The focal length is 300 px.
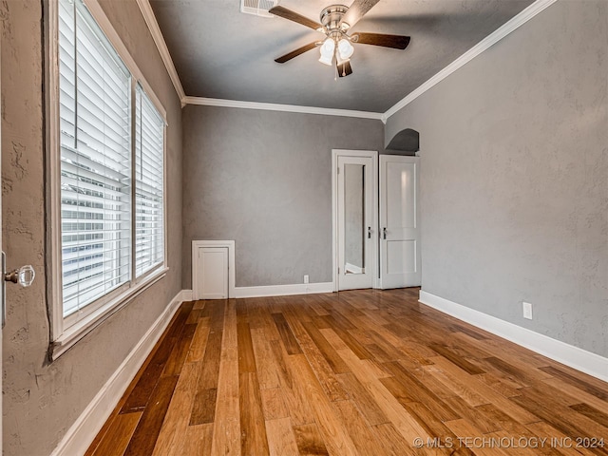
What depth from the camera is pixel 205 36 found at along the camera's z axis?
9.04 feet

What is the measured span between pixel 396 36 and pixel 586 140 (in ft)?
5.19

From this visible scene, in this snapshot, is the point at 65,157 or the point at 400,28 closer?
the point at 65,157

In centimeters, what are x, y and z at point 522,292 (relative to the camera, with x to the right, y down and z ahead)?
(194, 57, 261)

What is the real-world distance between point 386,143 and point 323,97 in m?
1.34

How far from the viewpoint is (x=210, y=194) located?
423 centimetres

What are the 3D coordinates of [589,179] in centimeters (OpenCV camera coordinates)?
(204, -35, 211)

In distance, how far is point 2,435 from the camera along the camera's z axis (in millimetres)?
900

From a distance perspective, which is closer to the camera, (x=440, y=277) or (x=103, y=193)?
(x=103, y=193)

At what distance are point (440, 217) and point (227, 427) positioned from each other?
318 cm

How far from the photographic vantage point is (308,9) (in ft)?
7.78

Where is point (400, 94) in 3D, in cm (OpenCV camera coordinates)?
(133, -184, 407)

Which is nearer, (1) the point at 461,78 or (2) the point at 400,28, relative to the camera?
(2) the point at 400,28

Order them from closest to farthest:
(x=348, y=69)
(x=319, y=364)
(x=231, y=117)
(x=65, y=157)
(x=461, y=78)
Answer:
(x=65, y=157)
(x=319, y=364)
(x=348, y=69)
(x=461, y=78)
(x=231, y=117)

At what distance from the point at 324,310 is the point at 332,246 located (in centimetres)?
119

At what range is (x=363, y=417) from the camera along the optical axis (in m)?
1.66

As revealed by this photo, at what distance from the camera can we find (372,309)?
146 inches

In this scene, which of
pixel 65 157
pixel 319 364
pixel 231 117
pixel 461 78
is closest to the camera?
pixel 65 157

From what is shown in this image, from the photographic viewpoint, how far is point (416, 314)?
3459 millimetres

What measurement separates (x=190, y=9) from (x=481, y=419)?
352cm

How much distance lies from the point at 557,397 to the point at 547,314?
0.77 m

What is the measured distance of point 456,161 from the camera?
3.35m

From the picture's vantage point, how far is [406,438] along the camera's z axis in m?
1.50
